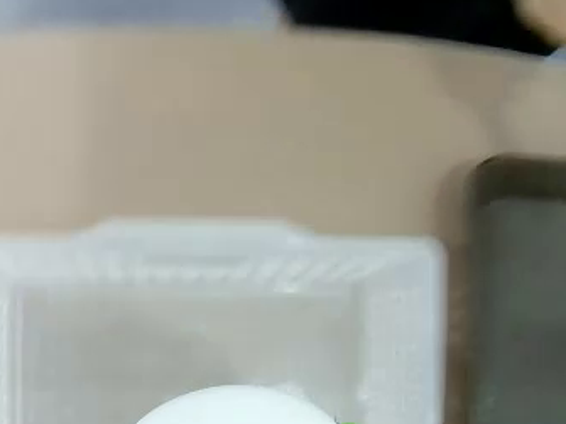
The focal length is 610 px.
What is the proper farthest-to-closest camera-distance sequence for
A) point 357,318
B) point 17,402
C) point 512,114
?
point 512,114
point 357,318
point 17,402

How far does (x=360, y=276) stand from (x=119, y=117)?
0.511 ft

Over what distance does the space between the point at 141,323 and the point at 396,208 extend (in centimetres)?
15.4

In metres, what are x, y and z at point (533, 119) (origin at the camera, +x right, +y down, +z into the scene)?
(0.160, -0.062, 0.369)

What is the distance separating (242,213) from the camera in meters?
0.328

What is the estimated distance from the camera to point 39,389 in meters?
0.288

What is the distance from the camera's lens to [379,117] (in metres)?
0.350

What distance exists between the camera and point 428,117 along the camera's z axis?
1.164 feet

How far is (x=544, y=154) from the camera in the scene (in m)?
0.367

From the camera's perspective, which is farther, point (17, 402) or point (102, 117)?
point (102, 117)

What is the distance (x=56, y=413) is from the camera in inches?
11.33

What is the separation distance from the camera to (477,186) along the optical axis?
33.3 centimetres

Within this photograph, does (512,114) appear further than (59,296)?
Yes

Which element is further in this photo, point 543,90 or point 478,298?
point 543,90

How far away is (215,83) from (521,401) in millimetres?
256

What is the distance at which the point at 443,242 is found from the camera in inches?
13.55

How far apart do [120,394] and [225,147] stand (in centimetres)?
14.4

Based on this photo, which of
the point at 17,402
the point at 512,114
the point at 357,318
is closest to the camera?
the point at 17,402

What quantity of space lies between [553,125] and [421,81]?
9.6 centimetres

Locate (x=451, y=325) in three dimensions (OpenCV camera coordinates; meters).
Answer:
(0.097, 0.062, 0.335)

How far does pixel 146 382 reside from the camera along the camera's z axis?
0.299m

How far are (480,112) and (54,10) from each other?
1129 millimetres

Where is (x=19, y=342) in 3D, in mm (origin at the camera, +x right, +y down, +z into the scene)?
(-136, 66, 292)
